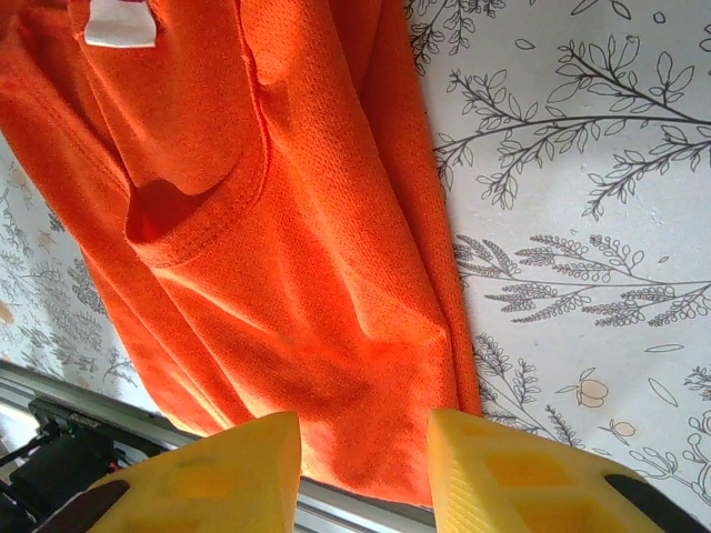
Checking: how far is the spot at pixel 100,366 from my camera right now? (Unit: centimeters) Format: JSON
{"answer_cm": 35.5}
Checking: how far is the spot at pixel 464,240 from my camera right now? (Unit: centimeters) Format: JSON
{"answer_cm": 16.0}
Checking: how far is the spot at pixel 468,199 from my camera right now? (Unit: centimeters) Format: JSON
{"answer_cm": 15.2}
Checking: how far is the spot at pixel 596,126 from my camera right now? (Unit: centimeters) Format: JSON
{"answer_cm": 12.5}
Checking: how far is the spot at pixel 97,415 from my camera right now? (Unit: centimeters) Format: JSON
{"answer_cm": 40.7}
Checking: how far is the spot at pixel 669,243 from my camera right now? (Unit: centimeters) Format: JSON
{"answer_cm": 13.0}
